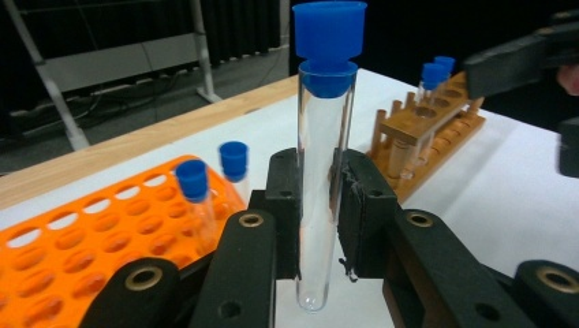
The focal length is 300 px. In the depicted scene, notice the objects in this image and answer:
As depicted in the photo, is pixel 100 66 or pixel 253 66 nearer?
pixel 100 66

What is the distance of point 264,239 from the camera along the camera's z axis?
2.46 inches

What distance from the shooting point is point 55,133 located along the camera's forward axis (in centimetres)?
153.8

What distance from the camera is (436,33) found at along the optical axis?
0.94m

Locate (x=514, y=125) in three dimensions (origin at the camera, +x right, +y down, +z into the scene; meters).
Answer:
(0.322, -0.057, 0.422)

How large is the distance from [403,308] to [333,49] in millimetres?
57

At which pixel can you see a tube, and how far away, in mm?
(321, 198), 79 mm

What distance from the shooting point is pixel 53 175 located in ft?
1.15

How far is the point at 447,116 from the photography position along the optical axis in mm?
267

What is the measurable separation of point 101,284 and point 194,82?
2.08 metres

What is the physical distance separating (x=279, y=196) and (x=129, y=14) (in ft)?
6.73

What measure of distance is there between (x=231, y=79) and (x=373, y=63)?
1217 mm

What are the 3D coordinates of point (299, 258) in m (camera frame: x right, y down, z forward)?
(0.003, 0.030, 0.093)

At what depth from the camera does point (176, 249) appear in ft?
0.63

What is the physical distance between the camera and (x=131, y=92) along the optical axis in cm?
191.8

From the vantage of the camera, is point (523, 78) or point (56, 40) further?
point (56, 40)

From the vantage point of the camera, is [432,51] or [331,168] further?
[432,51]

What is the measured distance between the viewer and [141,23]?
69.47 inches
